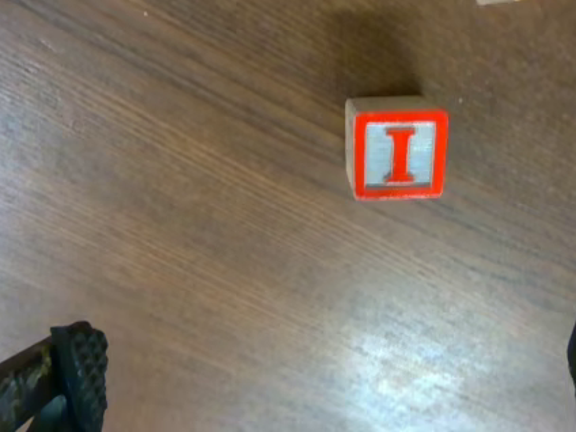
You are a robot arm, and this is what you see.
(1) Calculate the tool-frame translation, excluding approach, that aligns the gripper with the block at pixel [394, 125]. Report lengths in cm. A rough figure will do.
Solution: Move the gripper 2 cm right and 3 cm up.
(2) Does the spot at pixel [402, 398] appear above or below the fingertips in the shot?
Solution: In the shot, the spot at pixel [402, 398] is below the fingertips.
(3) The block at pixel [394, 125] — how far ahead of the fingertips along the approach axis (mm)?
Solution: About 64 mm.
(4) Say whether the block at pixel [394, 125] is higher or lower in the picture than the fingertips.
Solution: The block at pixel [394, 125] is higher in the picture.
